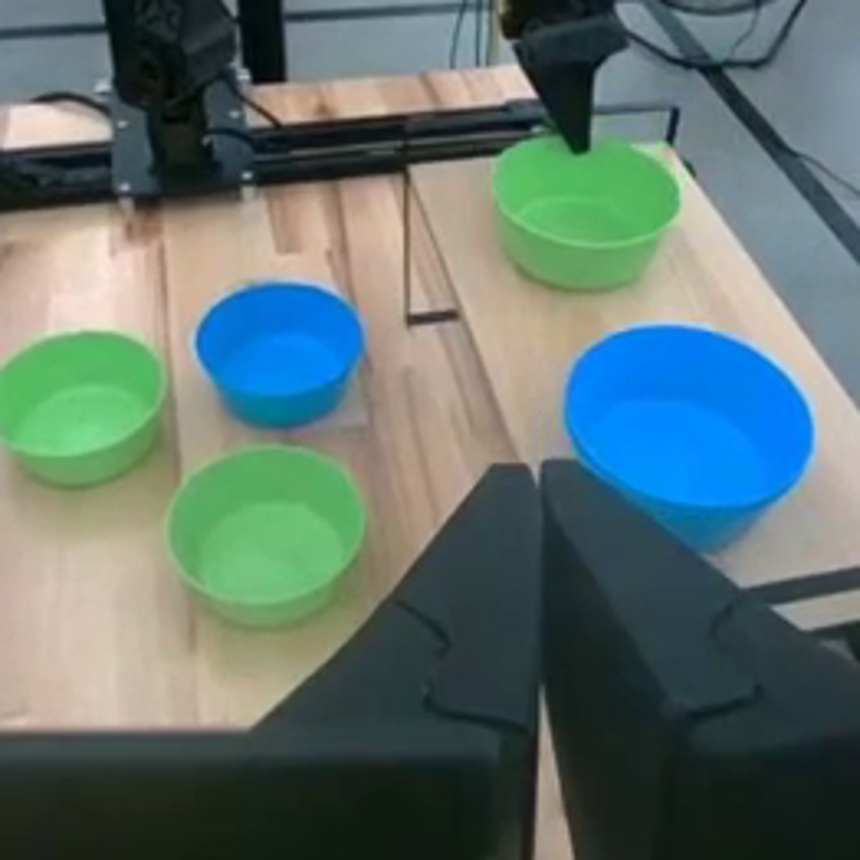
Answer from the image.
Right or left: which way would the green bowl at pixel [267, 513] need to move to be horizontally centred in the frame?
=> right
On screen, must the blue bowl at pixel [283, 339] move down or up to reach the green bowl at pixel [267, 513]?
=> down
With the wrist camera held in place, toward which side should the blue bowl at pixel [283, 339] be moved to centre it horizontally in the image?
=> right
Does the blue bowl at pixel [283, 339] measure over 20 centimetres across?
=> no
